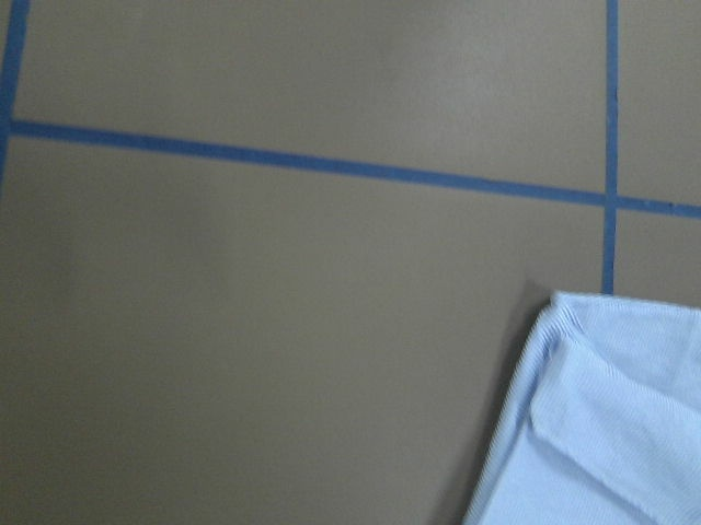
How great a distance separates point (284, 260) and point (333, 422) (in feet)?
0.342

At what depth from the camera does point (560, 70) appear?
0.358 metres

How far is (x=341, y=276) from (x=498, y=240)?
0.110 m

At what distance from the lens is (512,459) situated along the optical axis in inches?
12.80

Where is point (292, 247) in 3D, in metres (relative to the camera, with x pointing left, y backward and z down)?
(0.036, -0.316, -0.011)

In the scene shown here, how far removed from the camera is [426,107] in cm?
33.7

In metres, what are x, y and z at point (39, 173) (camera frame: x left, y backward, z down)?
(0.178, -0.290, -0.053)

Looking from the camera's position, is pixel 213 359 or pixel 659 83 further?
pixel 659 83

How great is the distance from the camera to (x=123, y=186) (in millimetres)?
299

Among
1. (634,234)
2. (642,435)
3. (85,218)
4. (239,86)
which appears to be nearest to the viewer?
(85,218)

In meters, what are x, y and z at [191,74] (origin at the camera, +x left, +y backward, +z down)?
(0.097, -0.310, -0.116)

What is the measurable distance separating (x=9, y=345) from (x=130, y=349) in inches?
2.52

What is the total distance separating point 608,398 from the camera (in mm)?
334

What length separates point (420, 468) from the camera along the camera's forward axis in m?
0.323

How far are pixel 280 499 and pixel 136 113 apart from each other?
246 mm

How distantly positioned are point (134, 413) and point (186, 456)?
3.9 centimetres

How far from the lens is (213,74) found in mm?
313

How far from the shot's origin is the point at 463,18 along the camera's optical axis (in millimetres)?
347

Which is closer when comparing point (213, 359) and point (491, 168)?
point (213, 359)

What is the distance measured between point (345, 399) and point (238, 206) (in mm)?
136

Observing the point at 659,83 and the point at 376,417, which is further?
the point at 659,83

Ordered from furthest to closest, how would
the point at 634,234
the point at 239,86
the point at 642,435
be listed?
the point at 634,234
the point at 642,435
the point at 239,86

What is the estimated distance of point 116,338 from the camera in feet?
0.960
